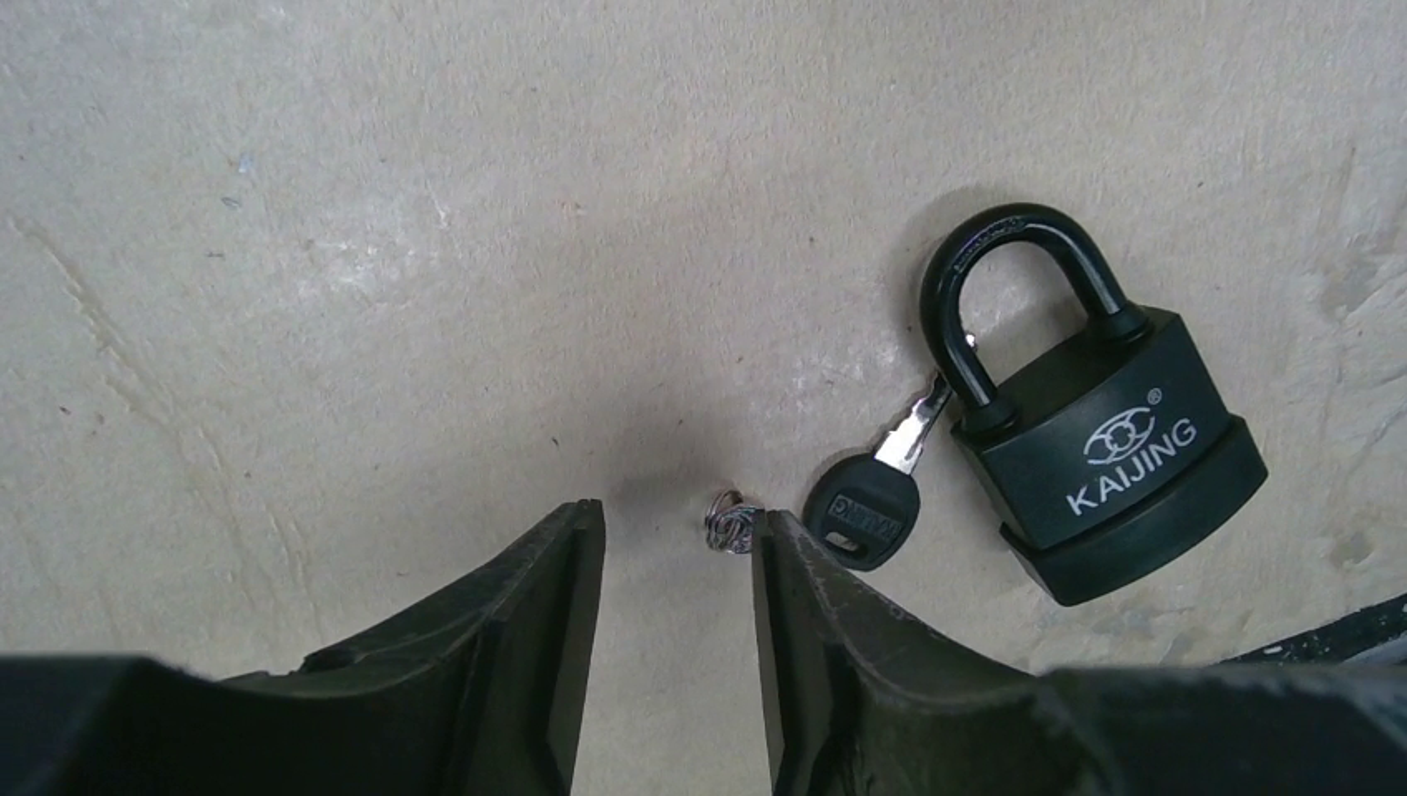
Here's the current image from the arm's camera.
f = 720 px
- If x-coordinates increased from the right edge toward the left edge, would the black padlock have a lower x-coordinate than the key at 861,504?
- yes
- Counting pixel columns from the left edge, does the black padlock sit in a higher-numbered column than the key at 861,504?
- yes
